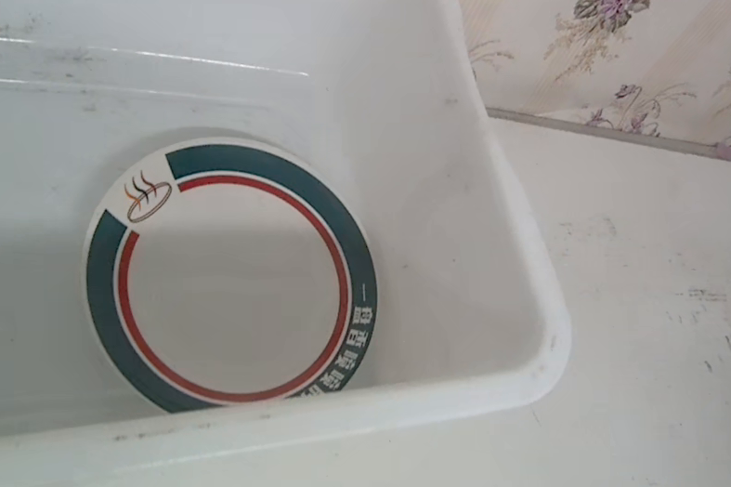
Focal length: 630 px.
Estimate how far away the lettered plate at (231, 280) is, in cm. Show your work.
Actual size ≈ 17.1 cm
Edges: (87, 285), (370, 257)
Size in the image = √((370 − 87)² + (285 − 257)²) = 284 px
Depth = focal length × actual size ÷ size in the image = 630 × 17.1 ÷ 284 = 37.9 cm
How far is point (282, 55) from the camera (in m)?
0.474
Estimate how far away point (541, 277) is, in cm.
29.5
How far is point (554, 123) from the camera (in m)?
0.622
